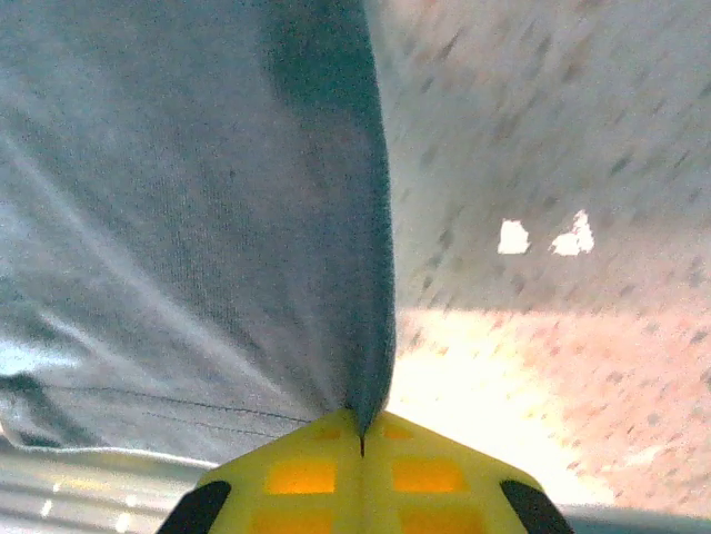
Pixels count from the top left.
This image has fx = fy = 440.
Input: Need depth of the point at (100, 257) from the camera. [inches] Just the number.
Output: 4.8
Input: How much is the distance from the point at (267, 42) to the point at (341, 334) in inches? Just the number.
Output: 2.8
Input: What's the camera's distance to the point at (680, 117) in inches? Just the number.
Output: 3.1
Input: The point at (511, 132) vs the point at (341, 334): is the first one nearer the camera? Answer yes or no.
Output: Yes
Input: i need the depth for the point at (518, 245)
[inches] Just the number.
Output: 3.9
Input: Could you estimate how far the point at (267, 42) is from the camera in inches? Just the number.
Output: 3.3
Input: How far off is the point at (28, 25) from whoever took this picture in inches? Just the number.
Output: 3.6
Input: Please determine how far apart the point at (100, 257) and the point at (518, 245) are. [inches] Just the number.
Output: 4.4
